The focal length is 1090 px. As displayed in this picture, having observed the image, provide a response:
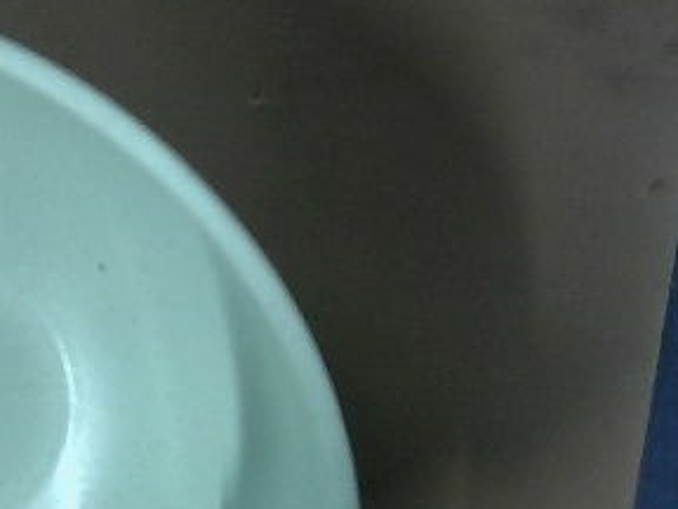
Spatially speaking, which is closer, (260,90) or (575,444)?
(260,90)

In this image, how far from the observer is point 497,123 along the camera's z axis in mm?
172

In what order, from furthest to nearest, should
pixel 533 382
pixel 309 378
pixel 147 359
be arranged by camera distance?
pixel 533 382 > pixel 147 359 > pixel 309 378

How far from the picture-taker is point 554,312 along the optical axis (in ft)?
0.597

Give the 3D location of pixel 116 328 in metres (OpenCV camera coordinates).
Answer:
(-0.033, 0.011, 0.161)

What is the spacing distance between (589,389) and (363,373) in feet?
0.123

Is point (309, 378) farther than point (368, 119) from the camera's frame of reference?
No

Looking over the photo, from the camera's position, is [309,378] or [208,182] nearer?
[309,378]

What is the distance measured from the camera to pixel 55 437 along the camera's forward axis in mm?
169

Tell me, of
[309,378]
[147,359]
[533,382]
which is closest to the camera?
[309,378]

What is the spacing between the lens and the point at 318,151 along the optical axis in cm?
17.0

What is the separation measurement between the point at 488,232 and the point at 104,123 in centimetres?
8.3

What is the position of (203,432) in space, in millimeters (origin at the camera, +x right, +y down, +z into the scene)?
(-20, 26, 161)

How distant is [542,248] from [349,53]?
0.145 ft

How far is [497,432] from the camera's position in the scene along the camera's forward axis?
18.7cm

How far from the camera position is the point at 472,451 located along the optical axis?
0.614 ft

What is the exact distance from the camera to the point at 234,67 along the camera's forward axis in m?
0.165

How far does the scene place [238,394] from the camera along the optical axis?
0.153 meters

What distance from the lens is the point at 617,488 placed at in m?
0.192

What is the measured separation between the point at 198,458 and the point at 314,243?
0.126ft

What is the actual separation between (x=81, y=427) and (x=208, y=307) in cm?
3.6

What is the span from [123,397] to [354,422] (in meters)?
0.040

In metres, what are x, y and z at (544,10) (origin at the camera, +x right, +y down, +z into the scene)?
(0.031, -0.037, 0.169)
